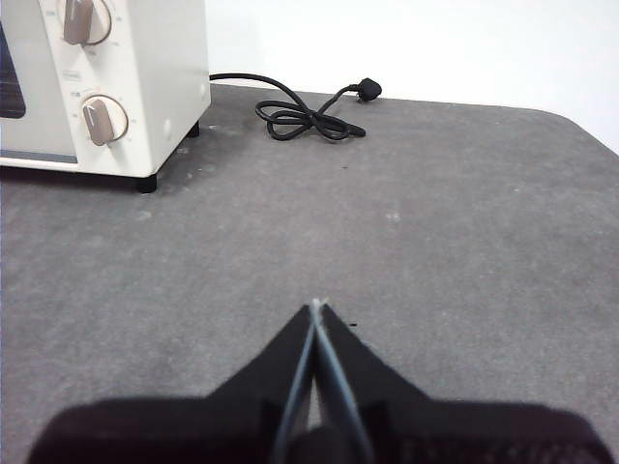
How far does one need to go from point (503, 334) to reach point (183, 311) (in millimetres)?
216

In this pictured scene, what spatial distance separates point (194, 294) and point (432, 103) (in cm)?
57.3

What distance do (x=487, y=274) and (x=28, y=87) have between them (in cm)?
39.5

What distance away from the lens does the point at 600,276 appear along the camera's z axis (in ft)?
1.19

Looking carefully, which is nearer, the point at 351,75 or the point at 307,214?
the point at 307,214

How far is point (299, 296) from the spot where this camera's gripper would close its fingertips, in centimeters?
18.1

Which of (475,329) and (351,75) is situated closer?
(475,329)

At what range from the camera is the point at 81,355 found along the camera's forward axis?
0.838 ft

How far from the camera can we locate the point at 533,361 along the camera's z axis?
0.28 m

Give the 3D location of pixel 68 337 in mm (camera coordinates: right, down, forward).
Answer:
(-151, 65, 265)

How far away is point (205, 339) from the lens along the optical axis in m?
0.27

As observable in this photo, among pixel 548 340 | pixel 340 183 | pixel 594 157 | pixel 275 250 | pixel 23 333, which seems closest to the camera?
pixel 23 333

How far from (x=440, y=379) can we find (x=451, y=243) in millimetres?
152

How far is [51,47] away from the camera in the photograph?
12.68 inches

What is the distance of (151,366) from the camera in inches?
9.96

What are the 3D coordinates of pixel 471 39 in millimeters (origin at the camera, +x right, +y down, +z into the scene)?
(238, -296, 676)

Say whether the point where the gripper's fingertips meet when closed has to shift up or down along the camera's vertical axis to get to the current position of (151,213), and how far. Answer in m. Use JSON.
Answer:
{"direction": "up", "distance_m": 0.041}

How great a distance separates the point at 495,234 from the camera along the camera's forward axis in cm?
40.3

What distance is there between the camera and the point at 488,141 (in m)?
0.60

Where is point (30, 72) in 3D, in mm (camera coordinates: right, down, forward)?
(-223, -123, 339)

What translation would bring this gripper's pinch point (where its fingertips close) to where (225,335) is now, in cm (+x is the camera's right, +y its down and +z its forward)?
(-5.8, 4.1, 14.3)

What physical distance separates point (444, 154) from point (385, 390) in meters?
0.51

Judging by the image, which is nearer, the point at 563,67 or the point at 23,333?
the point at 23,333

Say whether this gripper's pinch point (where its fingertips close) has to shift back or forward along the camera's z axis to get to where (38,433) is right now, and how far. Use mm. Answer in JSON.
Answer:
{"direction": "forward", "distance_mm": 81}

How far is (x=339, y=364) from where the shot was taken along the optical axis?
91 mm

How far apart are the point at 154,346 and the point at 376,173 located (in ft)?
1.03

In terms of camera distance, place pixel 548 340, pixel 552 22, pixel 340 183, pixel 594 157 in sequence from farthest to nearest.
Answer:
1. pixel 552 22
2. pixel 594 157
3. pixel 340 183
4. pixel 548 340
